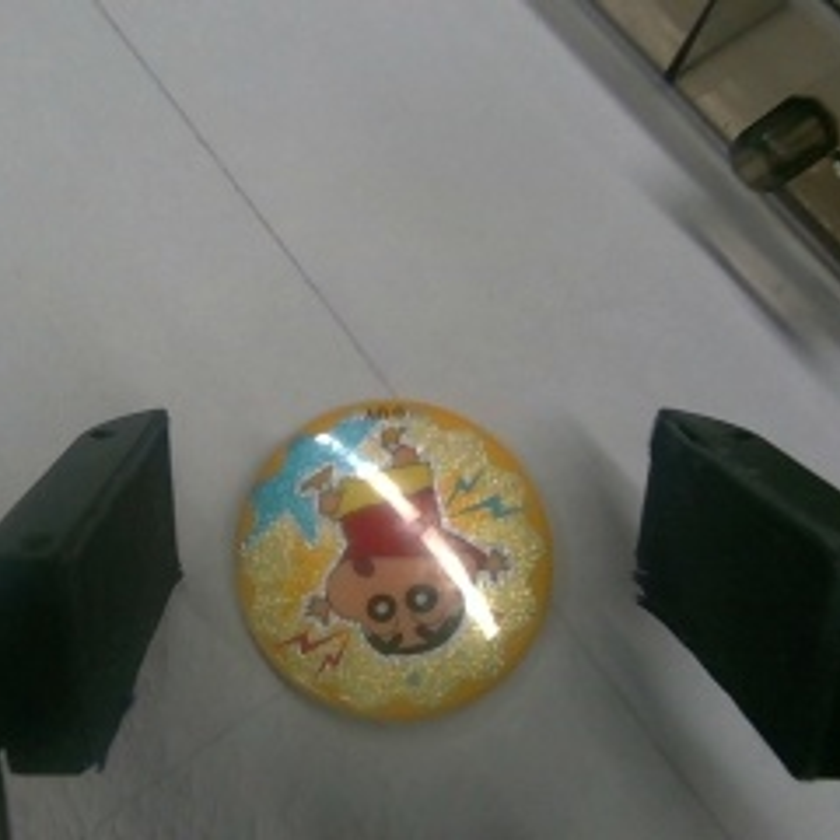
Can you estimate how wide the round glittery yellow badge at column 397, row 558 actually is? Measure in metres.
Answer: 0.043
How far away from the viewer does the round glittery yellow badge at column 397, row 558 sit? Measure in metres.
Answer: 0.104
